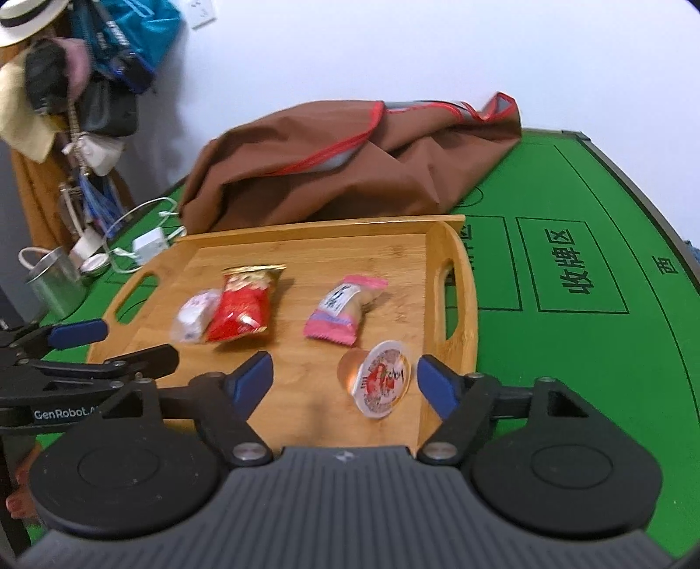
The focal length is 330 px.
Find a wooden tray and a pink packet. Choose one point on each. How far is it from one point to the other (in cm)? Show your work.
Wooden tray: pixel (307, 409), depth ≈ 20.9 cm
Pink packet: pixel (336, 318), depth ≈ 24.3 cm
Difference in the image plane ≈ 6.3 cm
Depth difference = 24.3 - 20.9 = 3.4 cm
Distance = sqrt(difference in the image plane^2 + depth difference^2) = sqrt(6.3^2 + 3.4^2) = 7.2 cm
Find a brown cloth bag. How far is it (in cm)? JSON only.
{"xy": [317, 160], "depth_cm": 33.2}
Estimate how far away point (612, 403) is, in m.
0.162
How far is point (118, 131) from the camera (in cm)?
63.6
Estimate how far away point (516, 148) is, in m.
0.534
